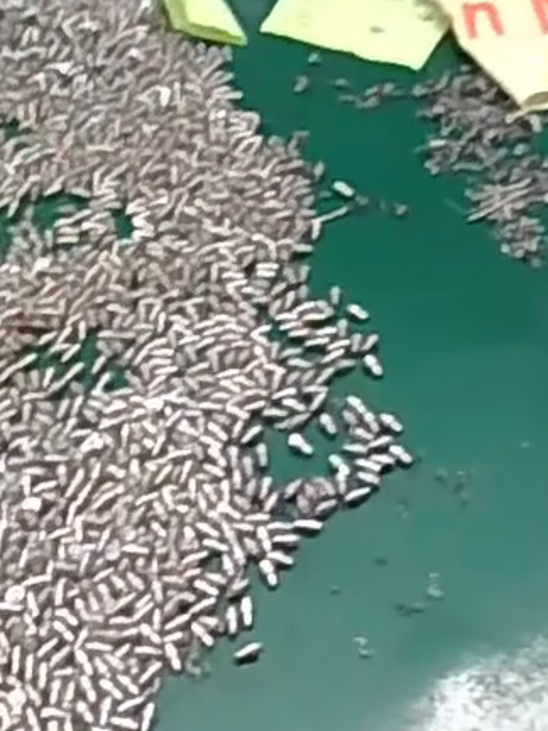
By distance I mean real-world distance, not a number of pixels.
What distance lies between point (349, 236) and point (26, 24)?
0.220 metres

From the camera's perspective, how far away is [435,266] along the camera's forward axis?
0.486 meters

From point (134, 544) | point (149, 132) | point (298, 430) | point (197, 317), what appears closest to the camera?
point (134, 544)

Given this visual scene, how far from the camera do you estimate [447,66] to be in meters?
0.584

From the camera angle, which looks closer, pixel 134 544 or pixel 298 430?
pixel 134 544

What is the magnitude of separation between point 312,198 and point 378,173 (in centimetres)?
3.7

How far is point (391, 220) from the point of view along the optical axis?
19.91 inches

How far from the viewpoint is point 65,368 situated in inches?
17.47

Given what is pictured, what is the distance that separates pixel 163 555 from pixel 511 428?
0.479 ft

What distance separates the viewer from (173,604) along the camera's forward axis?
1.199ft

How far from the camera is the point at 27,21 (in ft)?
1.885

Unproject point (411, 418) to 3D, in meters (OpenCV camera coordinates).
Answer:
(0.054, 0.022, 0.426)

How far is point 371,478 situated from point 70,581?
12.0cm

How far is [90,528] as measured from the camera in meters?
0.383

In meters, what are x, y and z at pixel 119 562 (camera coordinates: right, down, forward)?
(-0.056, 0.071, 0.376)

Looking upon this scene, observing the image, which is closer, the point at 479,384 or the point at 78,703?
the point at 78,703

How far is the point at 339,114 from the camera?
561mm

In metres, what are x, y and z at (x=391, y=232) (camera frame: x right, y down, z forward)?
(0.053, -0.060, 0.500)

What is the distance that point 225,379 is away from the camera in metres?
0.437

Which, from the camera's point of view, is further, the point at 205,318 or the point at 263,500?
the point at 205,318

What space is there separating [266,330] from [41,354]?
9.7 centimetres

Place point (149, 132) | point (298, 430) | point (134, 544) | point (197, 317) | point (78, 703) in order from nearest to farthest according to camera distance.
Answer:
point (78, 703), point (134, 544), point (298, 430), point (197, 317), point (149, 132)

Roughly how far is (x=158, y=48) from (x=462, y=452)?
29.3cm
